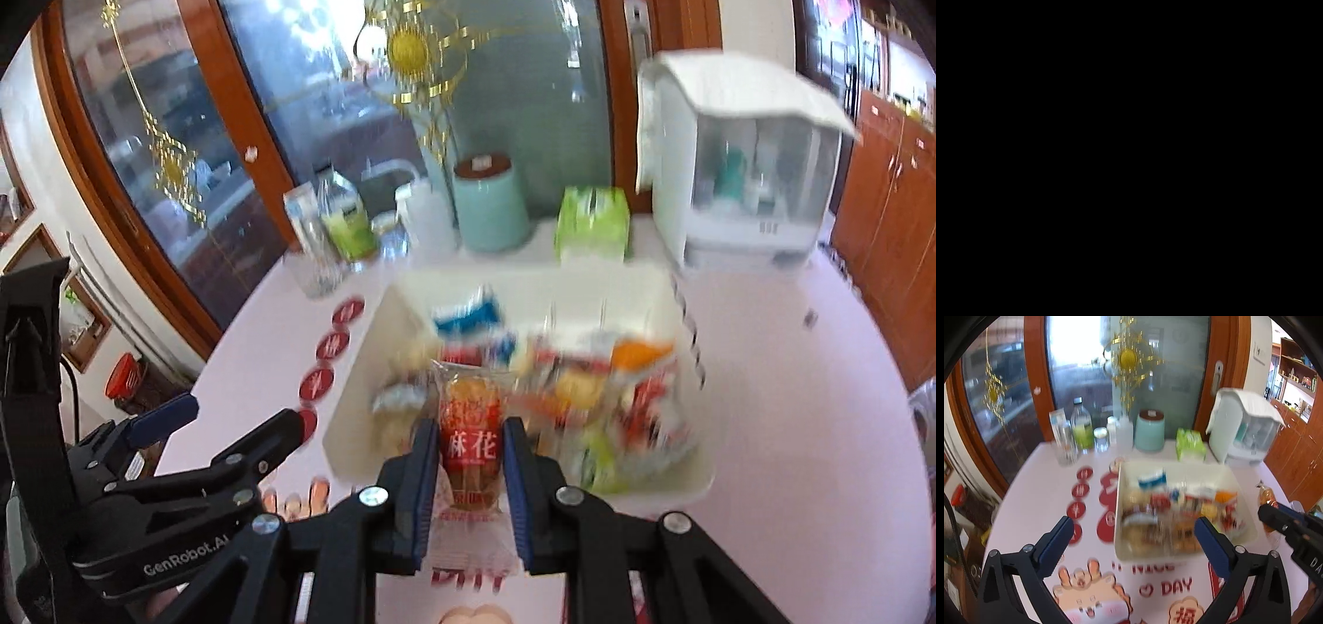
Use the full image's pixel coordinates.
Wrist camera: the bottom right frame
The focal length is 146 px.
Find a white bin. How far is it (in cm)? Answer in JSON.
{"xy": [1120, 505], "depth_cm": 29.7}
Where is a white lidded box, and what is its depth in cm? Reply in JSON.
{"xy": [1247, 427], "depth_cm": 37.9}
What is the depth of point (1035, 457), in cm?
51.2
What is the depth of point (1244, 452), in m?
0.398
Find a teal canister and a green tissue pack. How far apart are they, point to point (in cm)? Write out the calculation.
Teal canister: at (1150, 429), depth: about 46.5 cm
Green tissue pack: at (1190, 443), depth: about 45.9 cm
Gap in the image plane: about 14.7 cm
Depth gap = 46.5 - 45.9 = 0.6 cm
Total distance = sqrt(gap in the image plane^2 + depth gap^2) = sqrt(14.7^2 + 0.6^2) = 14.7 cm
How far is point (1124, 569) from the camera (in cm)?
26.4
